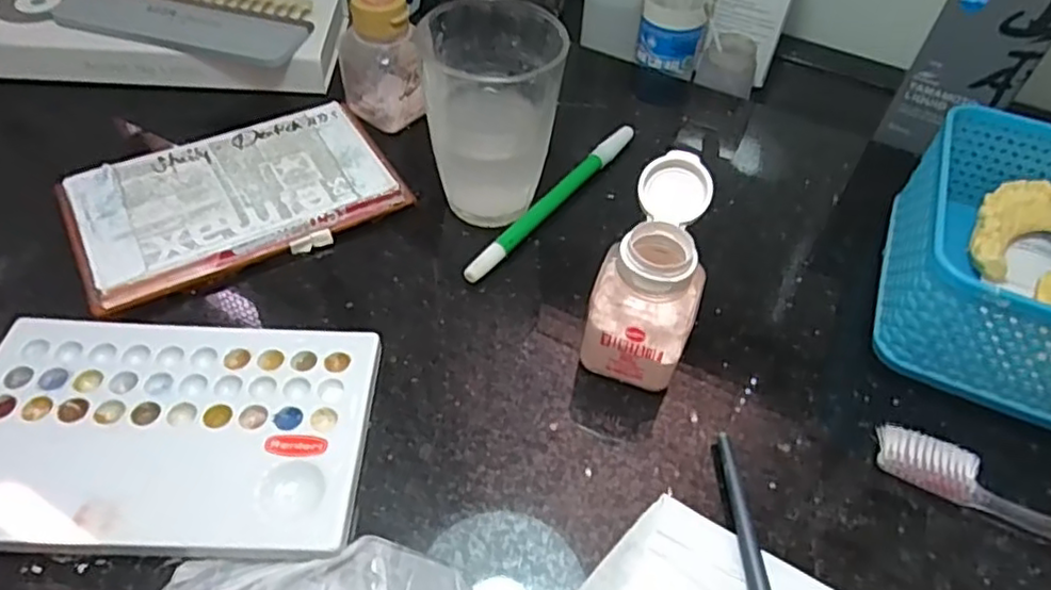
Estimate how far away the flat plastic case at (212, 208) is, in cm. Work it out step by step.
Edge pixels: (74, 256), (383, 154)
Actual size across the line of sight ≈ 16.4 cm
Size in the image = sqrt((383 - 74)^2 + (256 - 154)^2) = 325 px
Focal length ≈ 680 px
Distance = focal length * actual size / size in the image = 680 * 16.4 / 325 = 34.3 cm
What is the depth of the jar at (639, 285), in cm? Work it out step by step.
Edge pixels: (694, 153), (618, 380)
Actual size across the line of sight ≈ 10.0 cm
Size in the image = sqrt((694 - 618)^2 + (380 - 153)^2) = 239 px
Distance = focal length * actual size / size in the image = 680 * 10.0 / 239 = 28.5 cm
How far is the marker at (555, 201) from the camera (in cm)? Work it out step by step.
Edge pixels: (465, 280), (633, 127)
Actual size across the line of sight ≈ 12.0 cm
Size in the image = sqrt((633 - 465)^2 + (280 - 127)^2) = 227 px
Distance = focal length * actual size / size in the image = 680 * 12.0 / 227 = 35.9 cm
